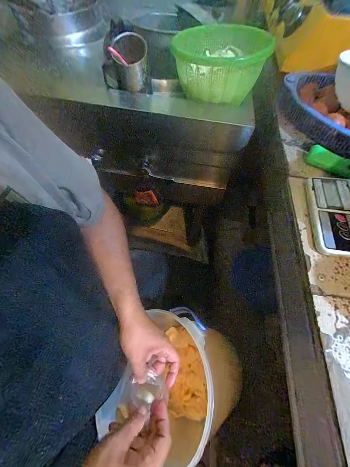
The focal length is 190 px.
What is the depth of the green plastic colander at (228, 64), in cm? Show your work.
Edges: (169, 49), (273, 49)
Real size ≈ 25.8 cm
Size in the image = 273 − 169 = 104 px
Distance from the camera = focal length × real size / size in the image = 190 × 25.8 / 104 = 47.1 cm
